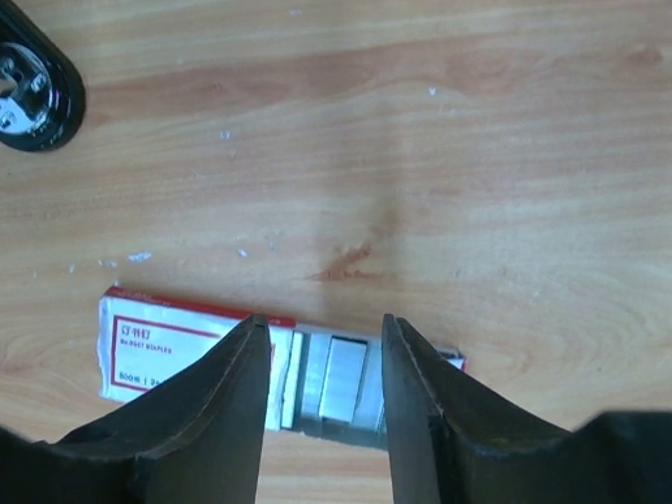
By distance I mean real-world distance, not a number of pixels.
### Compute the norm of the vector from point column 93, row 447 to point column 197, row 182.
Approx. 13.7 centimeters.

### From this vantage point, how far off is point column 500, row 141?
Approx. 17.9 centimeters.

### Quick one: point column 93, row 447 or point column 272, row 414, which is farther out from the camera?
Point column 272, row 414.

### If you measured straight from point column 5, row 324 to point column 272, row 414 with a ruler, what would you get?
Approx. 11.0 centimeters.

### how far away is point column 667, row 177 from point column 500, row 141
Approx. 5.3 centimeters.

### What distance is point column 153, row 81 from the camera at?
Approx. 18.7 centimeters.

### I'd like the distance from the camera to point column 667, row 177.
Approx. 17.6 centimeters.

